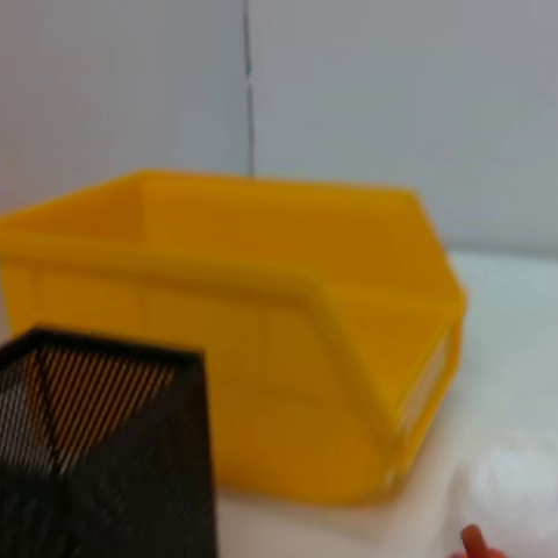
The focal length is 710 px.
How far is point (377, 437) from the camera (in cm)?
29.5
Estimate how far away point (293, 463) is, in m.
0.325
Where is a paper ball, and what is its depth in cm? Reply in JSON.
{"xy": [517, 501], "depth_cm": 28.7}
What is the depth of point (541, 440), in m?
0.383
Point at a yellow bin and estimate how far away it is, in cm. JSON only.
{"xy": [292, 350], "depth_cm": 29.9}
